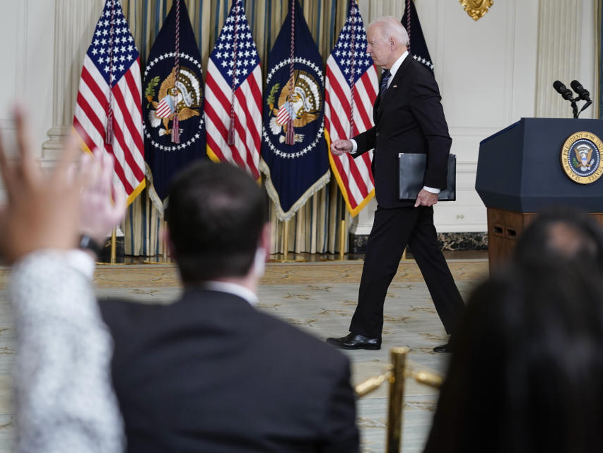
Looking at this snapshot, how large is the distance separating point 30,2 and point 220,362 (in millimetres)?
12446

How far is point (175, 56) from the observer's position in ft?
47.8

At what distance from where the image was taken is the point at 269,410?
7.40ft

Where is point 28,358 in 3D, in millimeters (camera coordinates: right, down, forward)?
(-247, 119, 1524)

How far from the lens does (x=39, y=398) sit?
58.7 inches

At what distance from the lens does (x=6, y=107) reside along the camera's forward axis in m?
14.2

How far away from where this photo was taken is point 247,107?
48.8ft

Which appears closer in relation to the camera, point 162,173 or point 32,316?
point 32,316

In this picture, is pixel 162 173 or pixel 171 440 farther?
pixel 162 173

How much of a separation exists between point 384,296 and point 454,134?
8393 millimetres

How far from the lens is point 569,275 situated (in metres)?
1.37

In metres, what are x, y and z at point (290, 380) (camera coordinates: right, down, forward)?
(-0.02, 0.21, 2.28)

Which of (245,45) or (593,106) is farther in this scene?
(593,106)

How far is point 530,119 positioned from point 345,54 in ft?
24.5

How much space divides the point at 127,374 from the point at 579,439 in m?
1.00

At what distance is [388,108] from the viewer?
8662 millimetres

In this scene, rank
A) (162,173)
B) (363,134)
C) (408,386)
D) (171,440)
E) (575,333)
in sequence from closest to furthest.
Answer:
(575,333) < (171,440) < (408,386) < (363,134) < (162,173)

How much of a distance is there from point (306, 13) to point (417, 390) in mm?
8697

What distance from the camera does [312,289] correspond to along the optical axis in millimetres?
12601

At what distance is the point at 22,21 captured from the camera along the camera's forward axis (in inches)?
562

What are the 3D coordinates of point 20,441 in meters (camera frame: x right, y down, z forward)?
(-0.26, 0.20, 1.54)

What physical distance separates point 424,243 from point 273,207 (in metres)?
7.26

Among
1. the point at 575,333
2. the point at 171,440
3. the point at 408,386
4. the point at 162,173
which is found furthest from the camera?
the point at 162,173
